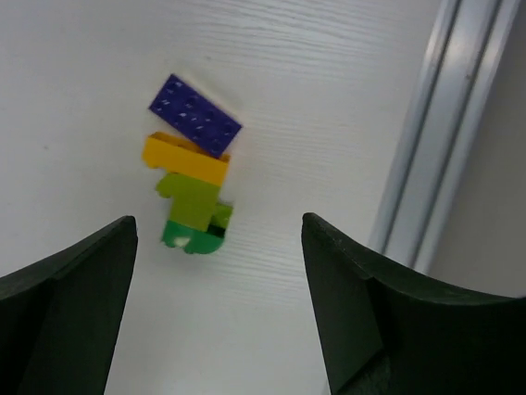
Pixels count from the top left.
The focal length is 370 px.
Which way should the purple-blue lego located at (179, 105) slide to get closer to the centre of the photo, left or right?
right
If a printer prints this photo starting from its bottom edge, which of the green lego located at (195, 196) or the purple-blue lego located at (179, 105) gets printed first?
the green lego
